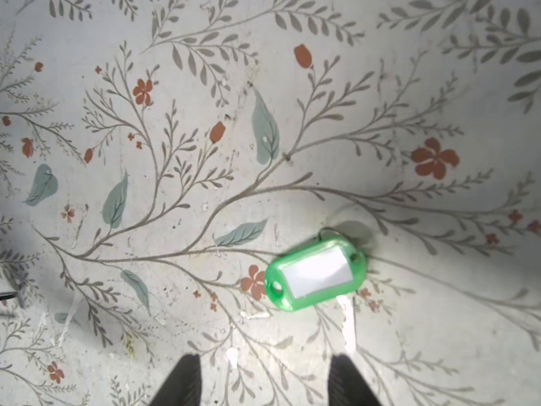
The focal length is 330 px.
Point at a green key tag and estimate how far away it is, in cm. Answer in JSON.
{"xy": [320, 273], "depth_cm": 13.8}
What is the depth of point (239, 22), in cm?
14.8
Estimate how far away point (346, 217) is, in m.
0.14
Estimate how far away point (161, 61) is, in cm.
16.5
